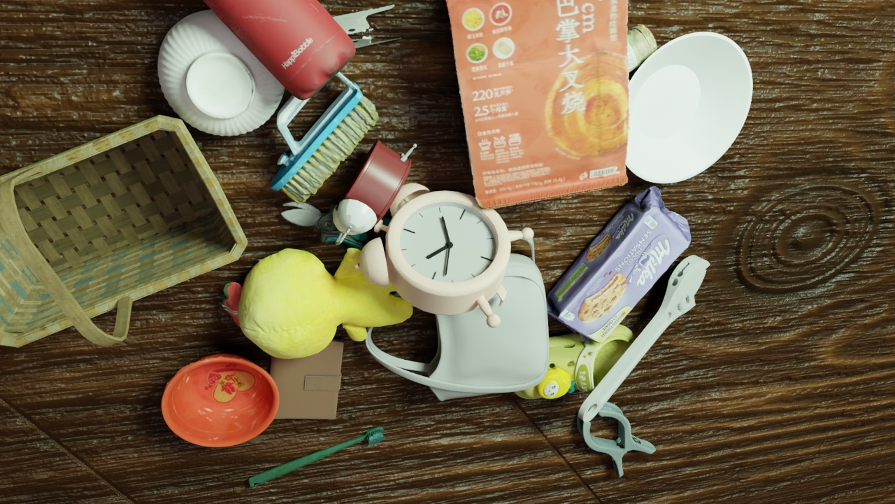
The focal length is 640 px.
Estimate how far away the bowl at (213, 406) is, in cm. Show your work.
Opposite edges: (161, 400), (279, 400)
Physical size across the view ≈ 14.0 cm
Size in pixels = 279 - 161 = 118 px
Distance from the camera = focal length · physical size / size in pixels = 640 · 14.0 / 118 = 75.9 cm
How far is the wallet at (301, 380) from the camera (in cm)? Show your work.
Opposite edges: (333, 341), (333, 419)
Physical size across the view ≈ 9.8 cm
Size in pixels = 419 - 341 = 78 px
Distance from the camera = focal length · physical size / size in pixels = 640 · 9.8 / 78 = 80.4 cm
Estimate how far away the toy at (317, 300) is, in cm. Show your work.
Opposite edges: (240, 328), (390, 286)
Physical size across the view ≈ 17.4 cm
Size in pixels = √((390 - 240)² + (328 - 286)²) = 156 px
Distance from the camera = focal length · physical size / size in pixels = 640 · 17.4 / 156 = 71.4 cm
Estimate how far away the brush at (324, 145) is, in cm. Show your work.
Opposite edges: (359, 87), (270, 186)
Physical size across the view ≈ 13.4 cm
Size in pixels = √((359 - 270)² + (186 - 87)²) = 133 px
Distance from the camera = focal length · physical size / size in pixels = 640 · 13.4 / 133 = 64.5 cm
